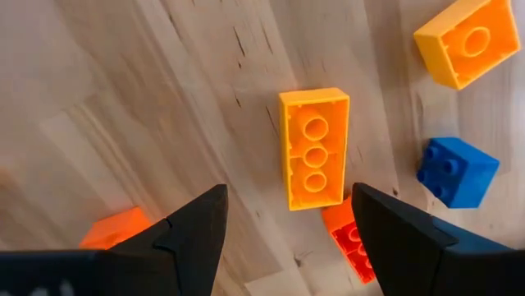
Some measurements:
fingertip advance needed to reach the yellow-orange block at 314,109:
4 centimeters.
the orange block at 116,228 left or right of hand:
Left.
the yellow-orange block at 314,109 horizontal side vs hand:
Right.
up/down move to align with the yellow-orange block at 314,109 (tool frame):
3 centimeters up.
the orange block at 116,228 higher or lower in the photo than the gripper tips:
Lower.
